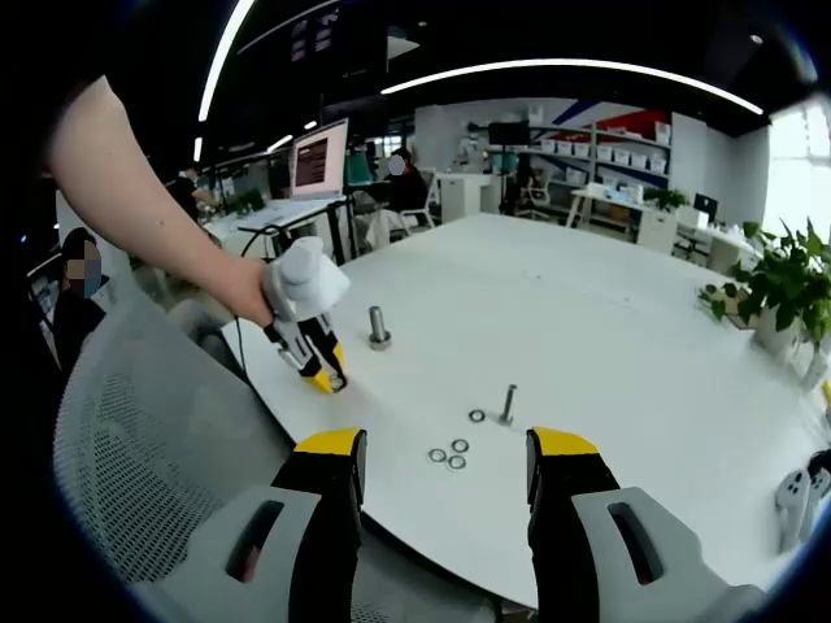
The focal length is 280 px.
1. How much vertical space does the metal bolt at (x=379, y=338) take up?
0.066m
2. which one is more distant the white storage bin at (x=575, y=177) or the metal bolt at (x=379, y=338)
the white storage bin
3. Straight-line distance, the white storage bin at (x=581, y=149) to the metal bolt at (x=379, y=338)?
5.527m
